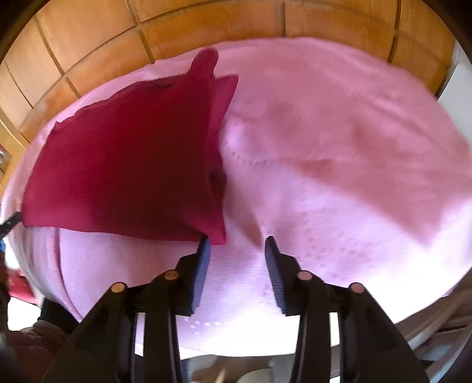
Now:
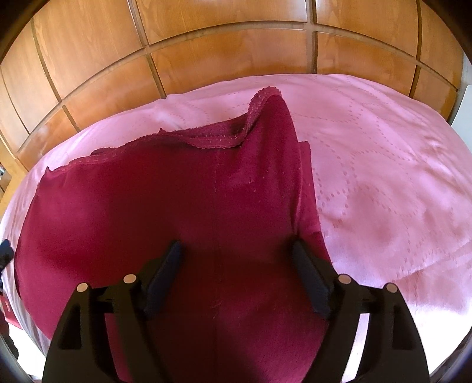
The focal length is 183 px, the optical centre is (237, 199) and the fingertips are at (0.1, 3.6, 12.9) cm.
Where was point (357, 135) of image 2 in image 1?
[294, 75]
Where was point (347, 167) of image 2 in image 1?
[273, 93]
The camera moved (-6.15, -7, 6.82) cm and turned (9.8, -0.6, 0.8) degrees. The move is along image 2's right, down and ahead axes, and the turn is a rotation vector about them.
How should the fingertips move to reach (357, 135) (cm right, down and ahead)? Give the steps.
In image 1: (294, 75)
Lens distortion: too large to triangulate
Depth ≈ 18.1 cm
Right of the camera ≈ 14.9 cm
Down from the camera ≈ -7.9 cm
Offset = (right, down, depth) - fingertips = (14.9, -7.9, 18.1) - (0.1, 3.6, 12.9) = (14.8, -11.5, 5.2) cm
Between the fingers? no
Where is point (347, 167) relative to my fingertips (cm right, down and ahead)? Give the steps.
In image 1: (273, 93)
Lens distortion: too large to triangulate
Depth ≈ 15.6 cm
Right of the camera ≈ 11.0 cm
Down from the camera ≈ -3.2 cm
Offset = (right, down, depth) - fingertips = (11.0, -3.2, 15.6) - (0.1, 3.6, 12.9) = (10.9, -6.8, 2.7) cm
Between the fingers? no
